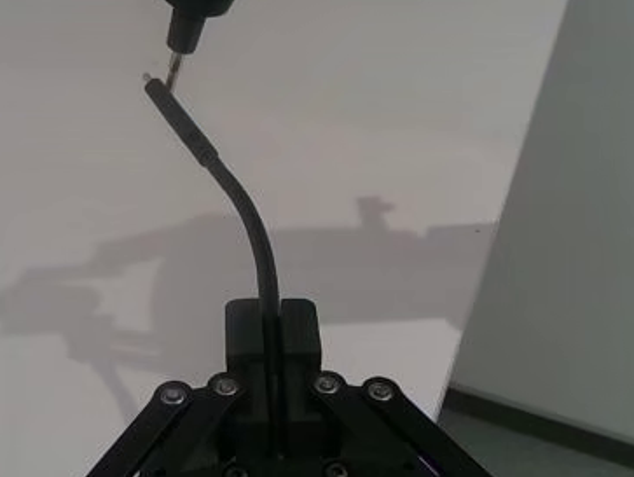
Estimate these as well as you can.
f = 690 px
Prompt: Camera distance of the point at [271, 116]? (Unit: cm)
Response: 38.5 cm

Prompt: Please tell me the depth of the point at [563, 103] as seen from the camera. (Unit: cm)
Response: 67.7 cm

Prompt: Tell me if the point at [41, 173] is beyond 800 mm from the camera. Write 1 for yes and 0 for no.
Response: 0

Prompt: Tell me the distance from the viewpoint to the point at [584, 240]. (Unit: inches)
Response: 29.4 in

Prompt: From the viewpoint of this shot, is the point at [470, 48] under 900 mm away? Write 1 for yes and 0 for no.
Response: 1

